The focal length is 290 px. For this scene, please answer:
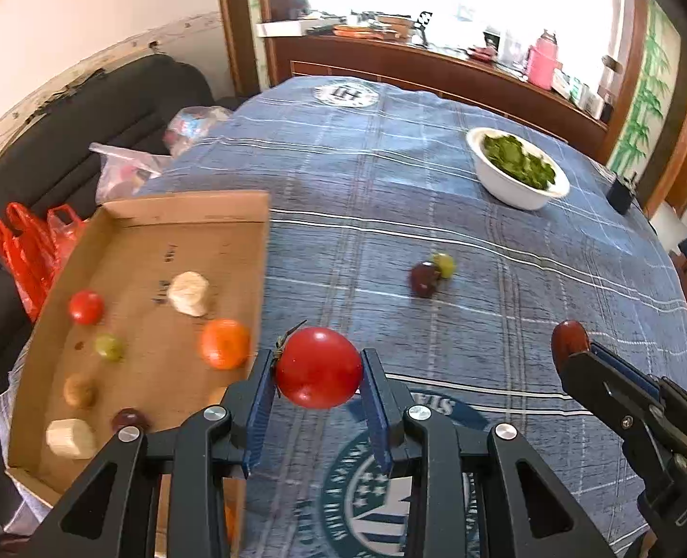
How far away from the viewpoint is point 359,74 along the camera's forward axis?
2.550 ft

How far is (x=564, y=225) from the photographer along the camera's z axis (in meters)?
0.31

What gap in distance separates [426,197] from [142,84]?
1.13 meters

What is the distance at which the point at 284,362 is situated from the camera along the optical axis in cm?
10.5

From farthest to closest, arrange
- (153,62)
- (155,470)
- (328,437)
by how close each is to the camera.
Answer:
(153,62), (328,437), (155,470)

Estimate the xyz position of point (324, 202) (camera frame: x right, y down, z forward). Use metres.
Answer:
(-0.020, -0.082, 0.309)

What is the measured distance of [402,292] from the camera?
0.25 metres

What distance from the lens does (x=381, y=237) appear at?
0.932 ft

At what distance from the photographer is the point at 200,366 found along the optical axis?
0.19 meters

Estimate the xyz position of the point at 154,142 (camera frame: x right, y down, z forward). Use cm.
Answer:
(-69.0, -51.7, 84.5)

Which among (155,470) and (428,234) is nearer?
(155,470)

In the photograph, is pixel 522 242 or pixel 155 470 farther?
pixel 522 242

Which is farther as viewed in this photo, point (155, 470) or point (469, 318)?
point (469, 318)

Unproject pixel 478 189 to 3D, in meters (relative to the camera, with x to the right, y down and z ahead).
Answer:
(0.179, -0.117, 0.345)

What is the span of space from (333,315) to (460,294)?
115mm

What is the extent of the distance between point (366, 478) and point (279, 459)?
5.9cm

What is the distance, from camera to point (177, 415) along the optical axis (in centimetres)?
16.8

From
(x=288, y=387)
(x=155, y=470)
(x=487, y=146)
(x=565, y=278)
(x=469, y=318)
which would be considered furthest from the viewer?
(x=487, y=146)

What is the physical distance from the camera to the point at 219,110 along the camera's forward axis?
793 mm

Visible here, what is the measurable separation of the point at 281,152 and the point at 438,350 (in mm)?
319

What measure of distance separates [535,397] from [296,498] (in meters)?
0.20

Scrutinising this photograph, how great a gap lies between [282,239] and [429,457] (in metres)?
0.25

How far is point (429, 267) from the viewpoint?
0.24 meters
